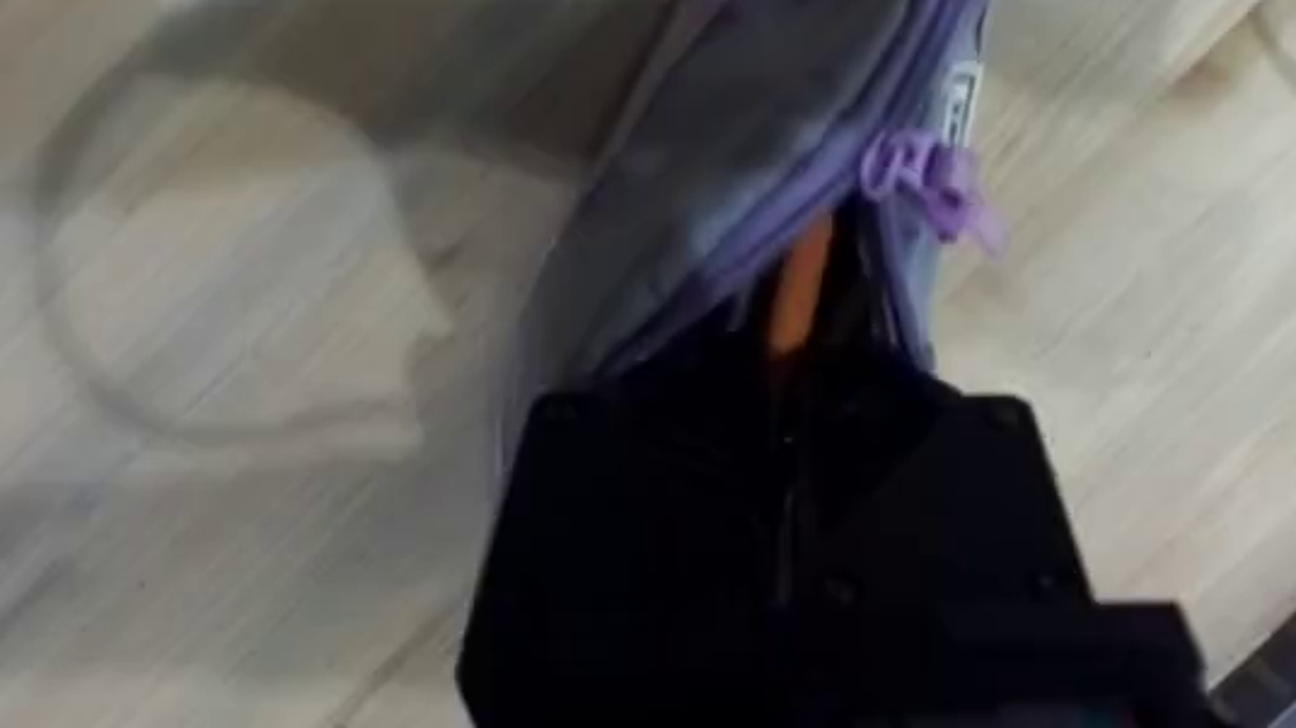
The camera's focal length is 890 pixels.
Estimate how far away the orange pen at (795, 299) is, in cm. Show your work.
True size ~ 3.0 cm
Opposite edges: (779, 363), (816, 218)
Size in the image = sqrt((816 - 779)**2 + (363 - 218)**2) = 150 px
Distance from the camera = focal length * true size / size in the image = 890 * 3.0 / 150 = 17.8 cm
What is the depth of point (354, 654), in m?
0.28
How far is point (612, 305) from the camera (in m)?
0.18
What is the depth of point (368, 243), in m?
0.24
